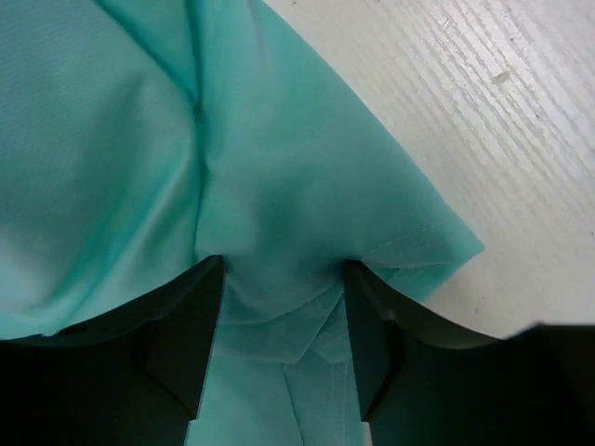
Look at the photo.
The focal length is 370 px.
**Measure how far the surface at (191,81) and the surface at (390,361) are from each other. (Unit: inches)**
5.0

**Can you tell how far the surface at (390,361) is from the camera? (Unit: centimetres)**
8.1

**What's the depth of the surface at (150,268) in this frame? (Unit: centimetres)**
16.0

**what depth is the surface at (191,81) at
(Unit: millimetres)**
146

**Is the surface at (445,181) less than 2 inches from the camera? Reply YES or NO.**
NO

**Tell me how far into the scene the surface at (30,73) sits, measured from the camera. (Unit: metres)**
0.118

